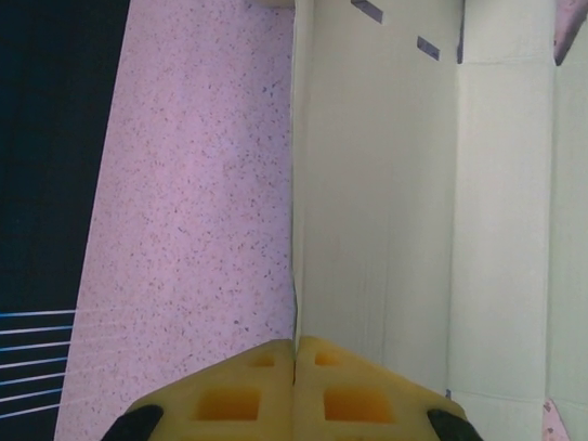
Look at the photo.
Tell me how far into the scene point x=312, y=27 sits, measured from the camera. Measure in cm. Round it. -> About 11 cm.
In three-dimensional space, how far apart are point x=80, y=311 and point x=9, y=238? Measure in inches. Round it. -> My estimate is 4 in.
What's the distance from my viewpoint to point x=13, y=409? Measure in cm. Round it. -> Around 45 cm.
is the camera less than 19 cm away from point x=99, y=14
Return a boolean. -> False
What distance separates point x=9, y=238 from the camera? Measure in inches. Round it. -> It's about 17 in away.
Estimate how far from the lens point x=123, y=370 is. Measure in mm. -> 400 mm.
